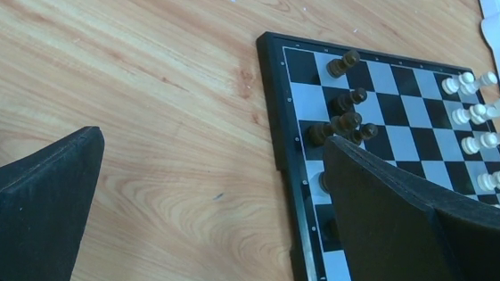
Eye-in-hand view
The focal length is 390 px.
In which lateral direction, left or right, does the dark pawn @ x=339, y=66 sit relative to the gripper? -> right
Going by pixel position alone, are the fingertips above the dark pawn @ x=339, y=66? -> no
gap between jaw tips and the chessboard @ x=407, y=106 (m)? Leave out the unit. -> 0.277
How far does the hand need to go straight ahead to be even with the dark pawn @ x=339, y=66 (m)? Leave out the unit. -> 0.145
